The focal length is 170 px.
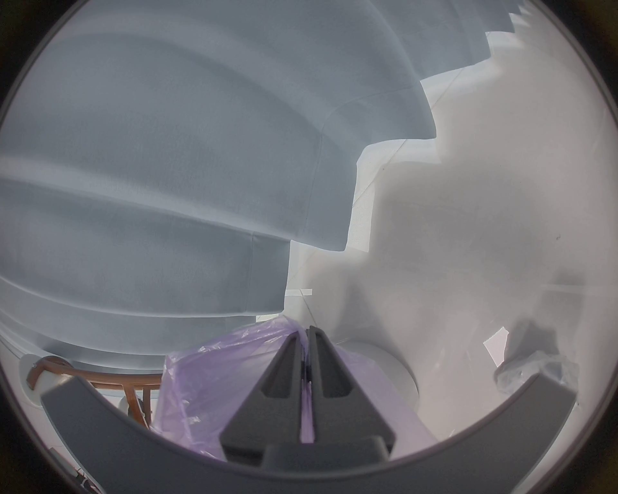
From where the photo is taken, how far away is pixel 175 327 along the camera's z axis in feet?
0.90

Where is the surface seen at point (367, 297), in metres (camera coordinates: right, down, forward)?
(0.091, 0.076, 0.240)

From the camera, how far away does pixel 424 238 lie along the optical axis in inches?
7.52

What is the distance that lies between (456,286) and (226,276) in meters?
0.32

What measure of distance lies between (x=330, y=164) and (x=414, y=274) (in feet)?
0.58

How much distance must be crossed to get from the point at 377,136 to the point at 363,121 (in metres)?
0.04

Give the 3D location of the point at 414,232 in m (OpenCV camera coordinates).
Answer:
(0.145, -0.021, 0.201)

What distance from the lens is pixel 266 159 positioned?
0.443ft

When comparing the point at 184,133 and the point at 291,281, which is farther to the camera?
the point at 291,281

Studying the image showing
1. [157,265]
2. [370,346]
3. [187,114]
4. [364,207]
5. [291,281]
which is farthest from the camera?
[291,281]

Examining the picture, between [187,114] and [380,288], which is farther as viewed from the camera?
[380,288]

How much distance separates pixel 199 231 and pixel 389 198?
0.29 metres

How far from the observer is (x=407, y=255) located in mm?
206

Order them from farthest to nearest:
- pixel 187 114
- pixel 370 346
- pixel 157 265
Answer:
pixel 370 346 > pixel 157 265 > pixel 187 114

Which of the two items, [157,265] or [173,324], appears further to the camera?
[173,324]

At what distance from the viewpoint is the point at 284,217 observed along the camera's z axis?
15.3 cm

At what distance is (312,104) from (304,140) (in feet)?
0.16

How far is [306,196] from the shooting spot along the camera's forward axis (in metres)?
0.17

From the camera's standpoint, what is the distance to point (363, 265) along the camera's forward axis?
25.2 cm

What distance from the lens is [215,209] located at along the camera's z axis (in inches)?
4.34

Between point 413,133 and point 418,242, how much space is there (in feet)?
0.47

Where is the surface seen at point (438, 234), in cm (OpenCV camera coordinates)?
(16.7, -1.7, 17.8)

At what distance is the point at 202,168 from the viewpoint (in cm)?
10.0
